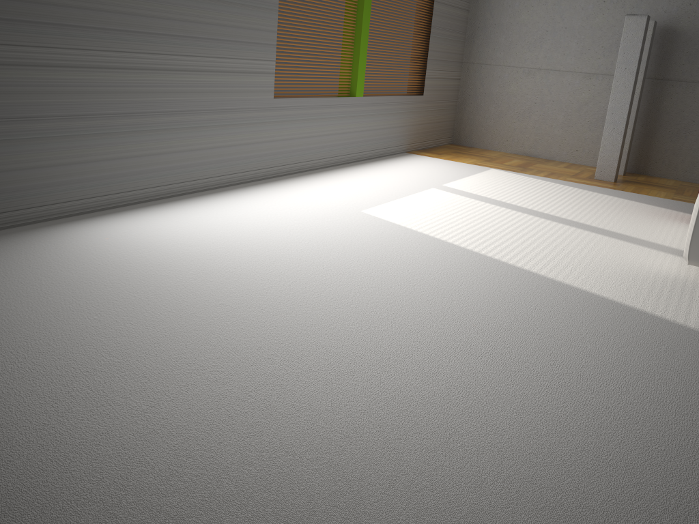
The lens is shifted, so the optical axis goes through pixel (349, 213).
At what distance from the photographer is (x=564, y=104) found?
7.39 meters

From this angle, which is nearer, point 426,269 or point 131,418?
point 131,418

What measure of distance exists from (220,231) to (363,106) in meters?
2.96

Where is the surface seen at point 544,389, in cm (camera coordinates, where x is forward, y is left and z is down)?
(210, -68, 61)

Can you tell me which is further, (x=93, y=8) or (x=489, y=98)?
(x=489, y=98)

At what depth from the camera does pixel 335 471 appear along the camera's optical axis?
1594 millimetres

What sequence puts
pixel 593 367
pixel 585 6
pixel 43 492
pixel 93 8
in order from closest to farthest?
pixel 43 492 < pixel 593 367 < pixel 93 8 < pixel 585 6

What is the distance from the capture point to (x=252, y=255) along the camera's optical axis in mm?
3178

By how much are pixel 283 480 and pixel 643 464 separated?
103cm

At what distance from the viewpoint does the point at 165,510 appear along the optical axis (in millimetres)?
1414

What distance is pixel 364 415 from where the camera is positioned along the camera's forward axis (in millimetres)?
1856

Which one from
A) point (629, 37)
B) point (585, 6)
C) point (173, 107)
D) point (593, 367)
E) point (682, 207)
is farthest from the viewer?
point (585, 6)

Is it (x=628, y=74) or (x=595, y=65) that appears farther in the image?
(x=595, y=65)

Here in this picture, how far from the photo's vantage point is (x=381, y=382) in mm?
2052

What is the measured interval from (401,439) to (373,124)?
486 centimetres

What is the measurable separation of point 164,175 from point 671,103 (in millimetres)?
5644

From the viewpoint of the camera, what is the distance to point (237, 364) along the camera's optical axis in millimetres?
2088

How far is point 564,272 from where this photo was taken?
3347mm

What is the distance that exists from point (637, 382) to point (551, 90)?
5842 mm

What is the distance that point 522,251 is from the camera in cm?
367

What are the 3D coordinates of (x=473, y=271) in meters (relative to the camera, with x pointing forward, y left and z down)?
(3.23, -0.66, 0.31)

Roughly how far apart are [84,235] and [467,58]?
5963 mm

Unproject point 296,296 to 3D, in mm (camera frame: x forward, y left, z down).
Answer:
(2702, 237, 371)
